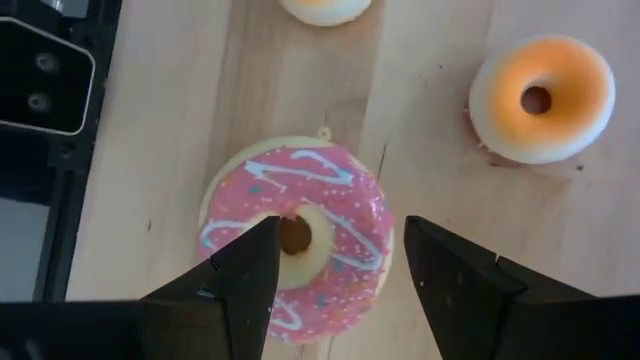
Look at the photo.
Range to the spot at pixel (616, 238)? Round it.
Somewhere near 13 centimetres.
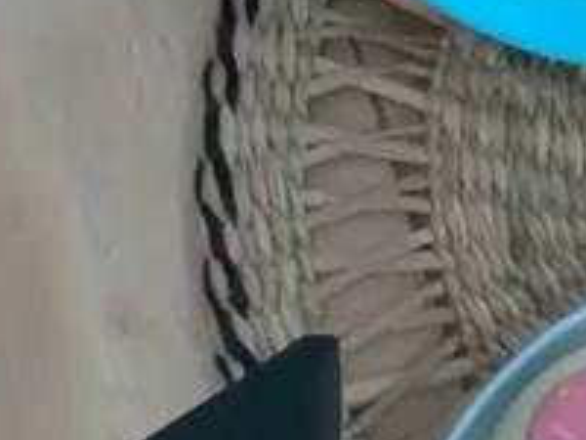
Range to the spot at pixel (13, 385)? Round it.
Somewhere near 26 centimetres.
